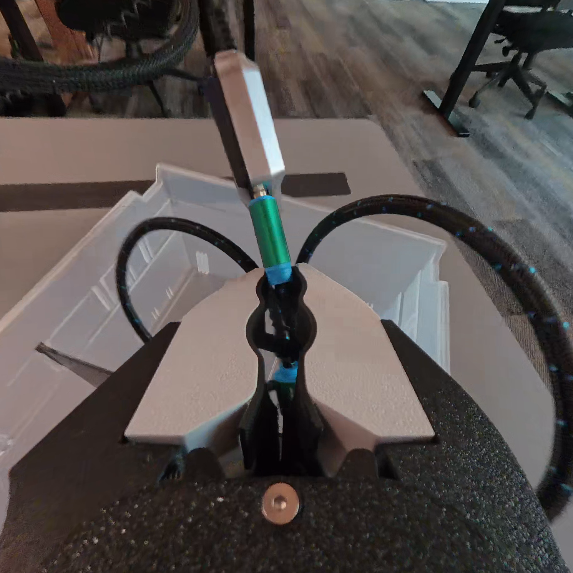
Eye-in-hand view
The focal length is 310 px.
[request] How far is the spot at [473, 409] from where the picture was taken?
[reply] 0.07 metres
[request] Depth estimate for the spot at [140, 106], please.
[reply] 1.83 metres
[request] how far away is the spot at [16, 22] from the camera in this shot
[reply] 1.36 metres
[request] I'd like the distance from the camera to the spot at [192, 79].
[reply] 1.89 metres
